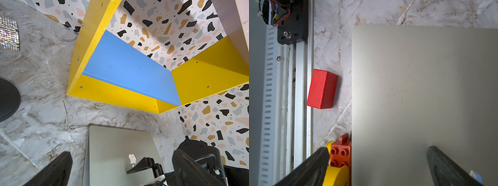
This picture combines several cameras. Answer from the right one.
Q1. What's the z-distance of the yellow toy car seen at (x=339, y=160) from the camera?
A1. Roughly 15.2 centimeters

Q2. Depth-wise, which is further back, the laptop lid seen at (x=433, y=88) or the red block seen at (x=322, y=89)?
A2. The red block

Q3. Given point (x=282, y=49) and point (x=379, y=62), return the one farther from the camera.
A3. Point (x=282, y=49)

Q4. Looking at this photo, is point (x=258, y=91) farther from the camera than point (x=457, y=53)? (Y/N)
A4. Y

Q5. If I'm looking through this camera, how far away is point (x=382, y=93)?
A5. Roughly 10.5 centimeters

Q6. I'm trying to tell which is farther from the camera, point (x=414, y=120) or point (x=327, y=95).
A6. Point (x=327, y=95)

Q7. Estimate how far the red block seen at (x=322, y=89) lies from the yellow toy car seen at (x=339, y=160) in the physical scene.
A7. Roughly 10.3 centimeters

